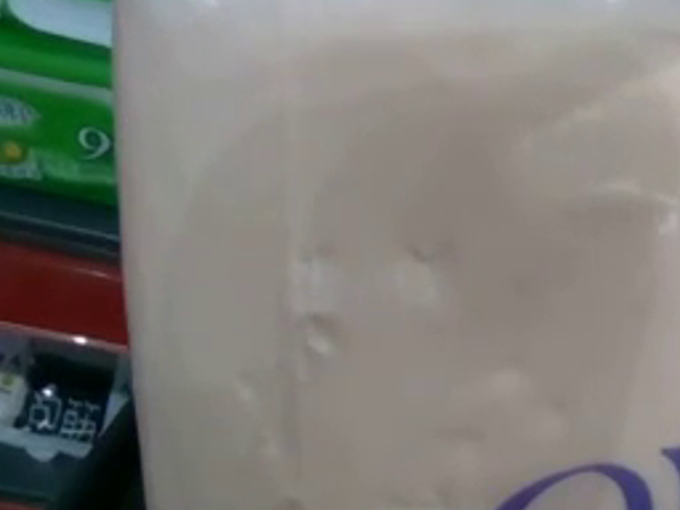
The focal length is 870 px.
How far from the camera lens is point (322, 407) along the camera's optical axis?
6.5 centimetres

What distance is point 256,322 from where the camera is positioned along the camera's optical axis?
0.212 feet

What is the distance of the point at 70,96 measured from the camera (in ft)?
1.009

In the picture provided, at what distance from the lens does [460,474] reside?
0.064 m

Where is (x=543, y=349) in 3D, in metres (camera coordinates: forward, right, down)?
(0.061, 0.015, 0.007)

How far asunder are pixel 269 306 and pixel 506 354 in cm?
1.8

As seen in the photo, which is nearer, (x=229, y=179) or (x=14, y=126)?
(x=229, y=179)

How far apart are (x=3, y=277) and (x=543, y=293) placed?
1.065 feet

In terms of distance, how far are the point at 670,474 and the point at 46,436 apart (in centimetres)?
68.4

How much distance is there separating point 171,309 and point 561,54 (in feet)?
0.111

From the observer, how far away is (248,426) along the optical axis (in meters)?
0.067

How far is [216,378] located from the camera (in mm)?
67

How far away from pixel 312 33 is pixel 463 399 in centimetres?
2.8

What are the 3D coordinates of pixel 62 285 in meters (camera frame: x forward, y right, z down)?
(0.350, -0.106, 0.013)

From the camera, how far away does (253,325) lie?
0.065m

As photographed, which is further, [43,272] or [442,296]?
[43,272]

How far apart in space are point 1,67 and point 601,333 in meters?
0.282

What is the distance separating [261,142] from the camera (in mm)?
61

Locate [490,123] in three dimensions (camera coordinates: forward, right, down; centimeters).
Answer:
(5.8, 1.0, -0.9)

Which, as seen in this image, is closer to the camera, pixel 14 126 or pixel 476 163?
pixel 476 163

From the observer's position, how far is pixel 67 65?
303 mm
